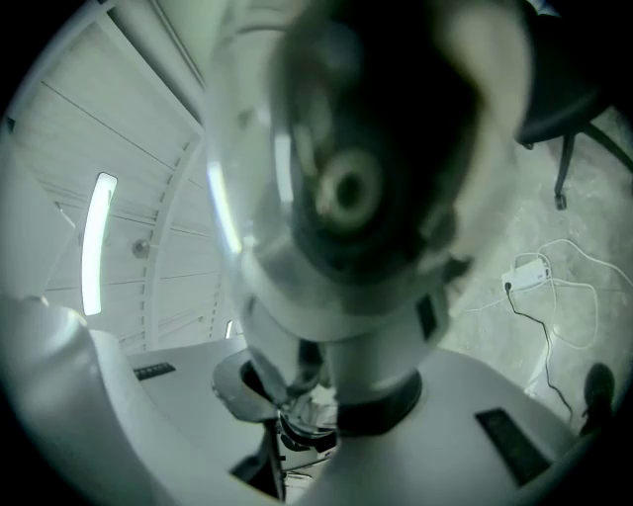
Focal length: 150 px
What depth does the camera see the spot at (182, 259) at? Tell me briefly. Estimated at 1.86 m.
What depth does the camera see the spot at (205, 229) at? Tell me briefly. Estimated at 2.22 m.
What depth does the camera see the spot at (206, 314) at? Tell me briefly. Estimated at 2.76 m.
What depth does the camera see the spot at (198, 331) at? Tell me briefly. Estimated at 2.52 m.
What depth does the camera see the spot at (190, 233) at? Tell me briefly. Estimated at 1.91 m.
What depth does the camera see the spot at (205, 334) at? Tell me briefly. Estimated at 2.79 m.
